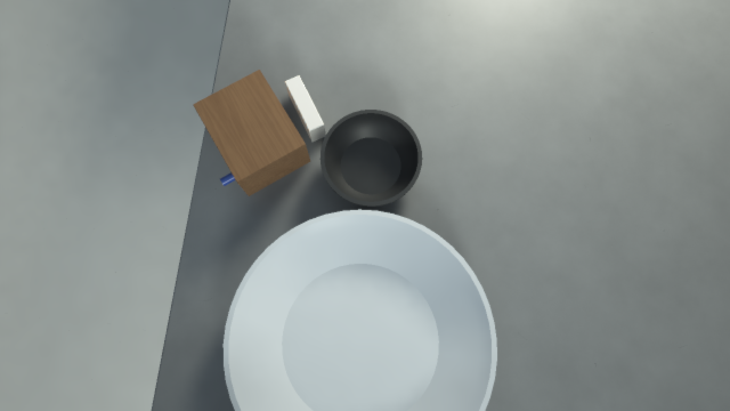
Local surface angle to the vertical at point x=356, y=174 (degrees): 90
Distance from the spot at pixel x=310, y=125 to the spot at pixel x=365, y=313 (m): 0.19
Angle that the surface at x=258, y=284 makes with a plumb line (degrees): 57
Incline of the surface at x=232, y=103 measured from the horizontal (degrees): 0
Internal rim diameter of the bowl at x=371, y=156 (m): 0.09
